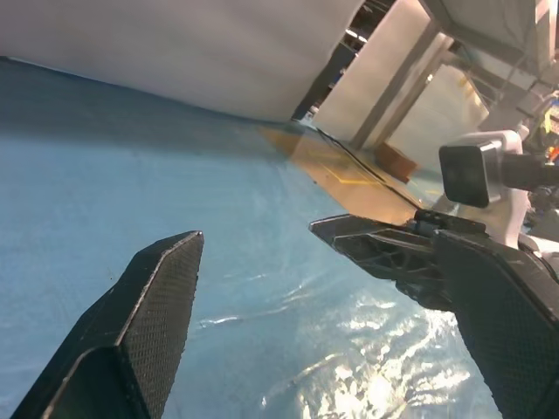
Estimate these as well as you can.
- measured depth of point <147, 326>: 6.8 centimeters
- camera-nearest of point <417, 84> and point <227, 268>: point <227, 268>
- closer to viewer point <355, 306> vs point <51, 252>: point <51, 252>
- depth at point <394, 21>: 86.7 centimeters
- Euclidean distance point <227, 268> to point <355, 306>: 14.7 centimeters
